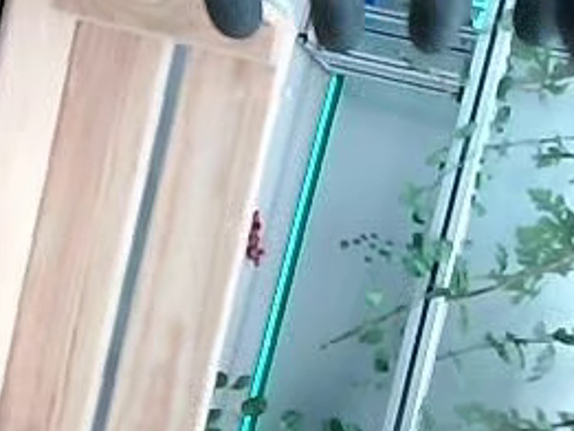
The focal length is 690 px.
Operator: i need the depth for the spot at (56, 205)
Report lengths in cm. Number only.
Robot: 39.2
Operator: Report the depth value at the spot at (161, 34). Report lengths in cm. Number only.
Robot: 36.7
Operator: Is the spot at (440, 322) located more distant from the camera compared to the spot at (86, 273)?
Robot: yep
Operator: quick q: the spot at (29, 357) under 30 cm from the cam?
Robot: nope
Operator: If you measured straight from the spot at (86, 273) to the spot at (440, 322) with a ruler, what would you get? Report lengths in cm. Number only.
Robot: 56.1
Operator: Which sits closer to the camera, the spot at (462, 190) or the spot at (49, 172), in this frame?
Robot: spot at (49, 172)
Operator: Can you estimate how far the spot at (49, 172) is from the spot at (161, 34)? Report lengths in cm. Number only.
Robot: 9.5
